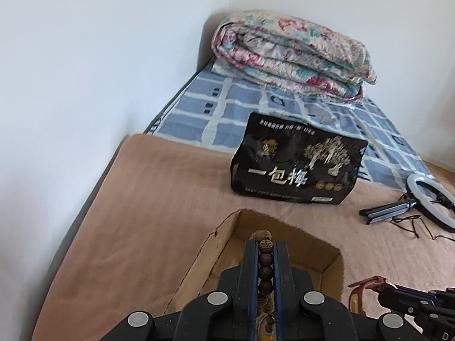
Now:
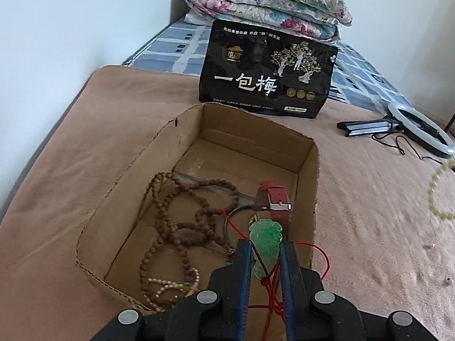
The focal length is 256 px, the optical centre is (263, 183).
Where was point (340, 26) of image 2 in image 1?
[365, 84]
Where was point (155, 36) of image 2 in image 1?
[182, 88]
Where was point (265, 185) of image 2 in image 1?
hidden
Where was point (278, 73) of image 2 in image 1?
[310, 166]
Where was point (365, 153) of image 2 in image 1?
[383, 241]
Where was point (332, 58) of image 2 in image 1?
[361, 149]
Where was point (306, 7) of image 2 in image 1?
[332, 65]
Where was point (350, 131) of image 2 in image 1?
[371, 219]
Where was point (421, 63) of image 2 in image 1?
[439, 115]
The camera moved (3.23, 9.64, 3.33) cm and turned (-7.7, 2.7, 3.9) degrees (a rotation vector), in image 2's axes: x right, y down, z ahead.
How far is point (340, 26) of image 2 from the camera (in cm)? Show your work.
In image 1: (365, 84)
Lens distortion: too large to triangulate
Estimated depth ≈ 98.4 cm
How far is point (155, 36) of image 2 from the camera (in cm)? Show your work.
In image 1: (182, 88)
Lens distortion: too large to triangulate
Estimated depth ≈ 74.3 cm
